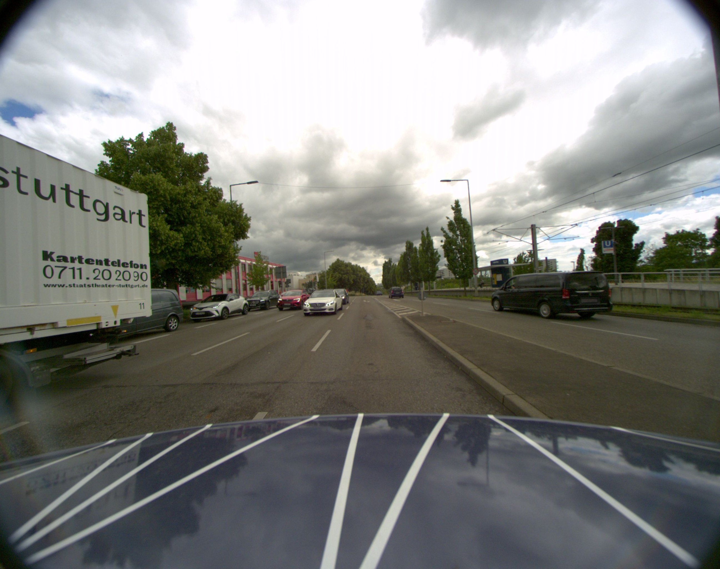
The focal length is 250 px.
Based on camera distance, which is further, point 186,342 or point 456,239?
point 456,239

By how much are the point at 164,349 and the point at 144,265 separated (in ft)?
11.7

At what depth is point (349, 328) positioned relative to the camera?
1009cm

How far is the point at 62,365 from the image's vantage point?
4199 millimetres

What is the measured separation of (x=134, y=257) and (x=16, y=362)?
2.31 m

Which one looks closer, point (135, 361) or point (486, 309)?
point (135, 361)

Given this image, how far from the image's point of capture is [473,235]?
76.7 ft

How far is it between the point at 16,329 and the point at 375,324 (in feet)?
30.8

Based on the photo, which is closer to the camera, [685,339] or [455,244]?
[685,339]

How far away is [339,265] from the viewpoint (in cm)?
7692

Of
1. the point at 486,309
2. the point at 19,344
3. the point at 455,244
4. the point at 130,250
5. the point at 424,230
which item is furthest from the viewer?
the point at 424,230

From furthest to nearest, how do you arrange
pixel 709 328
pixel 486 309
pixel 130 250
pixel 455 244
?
pixel 455 244, pixel 486 309, pixel 709 328, pixel 130 250

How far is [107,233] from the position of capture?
4.59m

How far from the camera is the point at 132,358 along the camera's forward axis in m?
5.11

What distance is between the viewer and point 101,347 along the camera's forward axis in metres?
4.69

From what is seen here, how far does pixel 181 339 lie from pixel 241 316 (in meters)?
7.78

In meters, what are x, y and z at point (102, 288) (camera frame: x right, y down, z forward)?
(-4.61, 0.02, 4.49)

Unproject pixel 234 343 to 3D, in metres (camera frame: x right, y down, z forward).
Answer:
(-4.07, 1.80, 8.14)

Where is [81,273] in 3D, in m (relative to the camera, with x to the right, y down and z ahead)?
(-4.59, -0.23, 4.14)

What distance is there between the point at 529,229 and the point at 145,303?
30.5 metres

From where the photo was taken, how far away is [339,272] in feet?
245

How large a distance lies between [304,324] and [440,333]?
6.53 m

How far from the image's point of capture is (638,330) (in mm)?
7797
